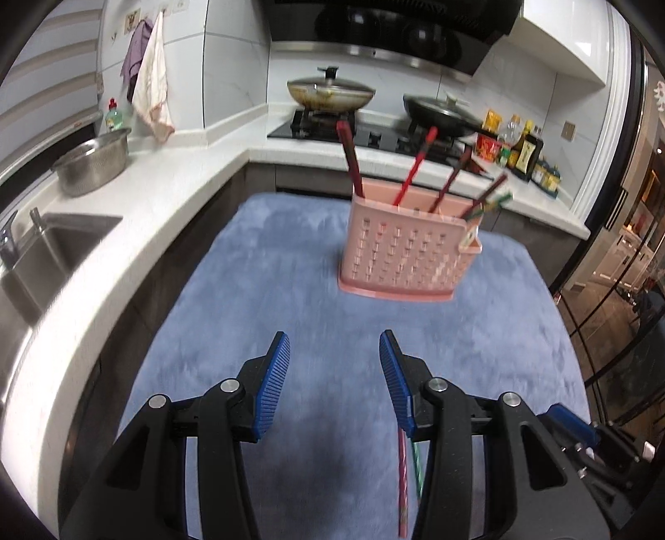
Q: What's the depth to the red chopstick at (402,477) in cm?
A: 19.0 cm
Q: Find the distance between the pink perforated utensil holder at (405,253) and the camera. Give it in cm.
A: 31.0 cm
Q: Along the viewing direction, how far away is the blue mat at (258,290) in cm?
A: 34.7 cm
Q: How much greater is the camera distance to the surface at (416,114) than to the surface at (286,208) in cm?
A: 25.0 cm
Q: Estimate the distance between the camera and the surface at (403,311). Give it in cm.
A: 35.0 cm
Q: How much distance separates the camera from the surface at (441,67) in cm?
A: 76.4 cm
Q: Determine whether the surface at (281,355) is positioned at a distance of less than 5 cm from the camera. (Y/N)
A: N
